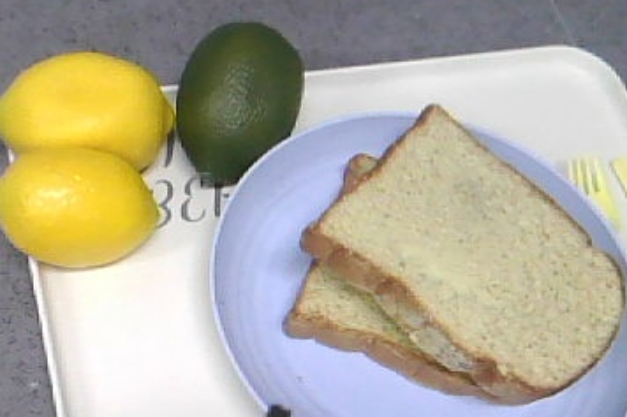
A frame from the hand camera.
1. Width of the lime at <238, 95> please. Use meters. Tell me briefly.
Best guess: 0.078 m.
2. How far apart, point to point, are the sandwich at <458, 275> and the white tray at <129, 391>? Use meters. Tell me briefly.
0.166 m or so.
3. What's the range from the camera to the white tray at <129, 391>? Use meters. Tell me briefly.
Estimated at 0.418 m.
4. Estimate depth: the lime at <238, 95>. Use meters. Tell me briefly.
Looks like 0.435 m.
